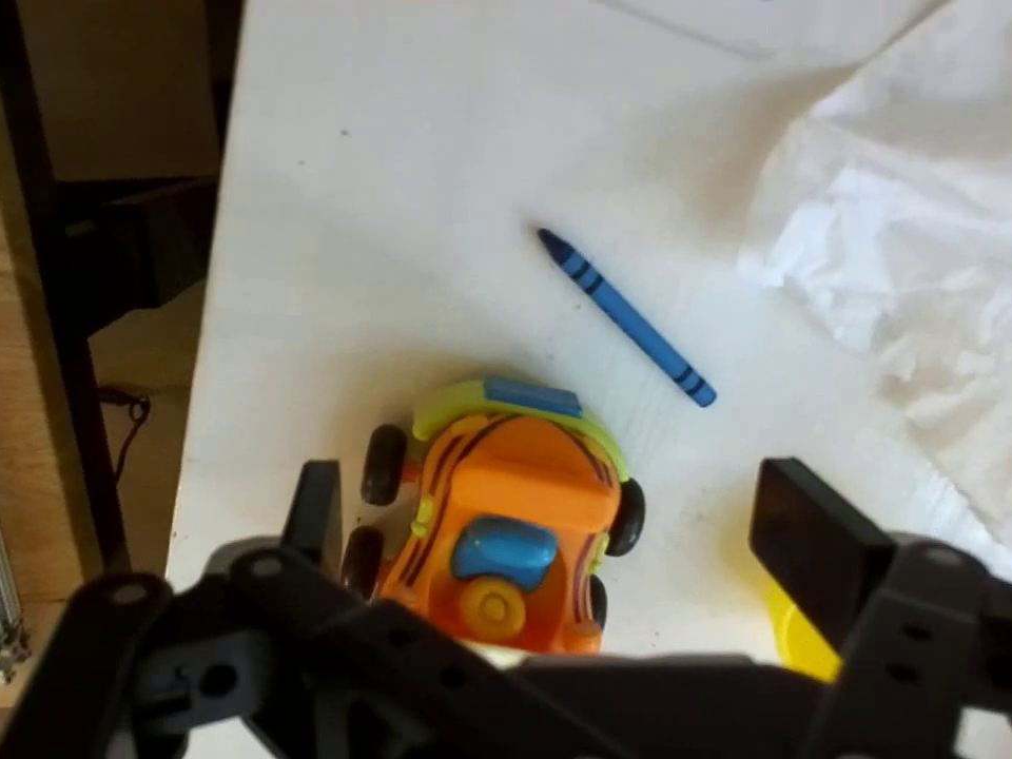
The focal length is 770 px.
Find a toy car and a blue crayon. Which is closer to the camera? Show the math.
Toy car: at (536, 474), depth: about 23.4 cm
Blue crayon: at (624, 315), depth: about 25.9 cm
Compare the depths: 23.4 < 25.9
Closer to the camera: toy car
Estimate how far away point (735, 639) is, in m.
0.310
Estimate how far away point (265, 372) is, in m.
0.276
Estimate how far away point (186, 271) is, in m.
0.801
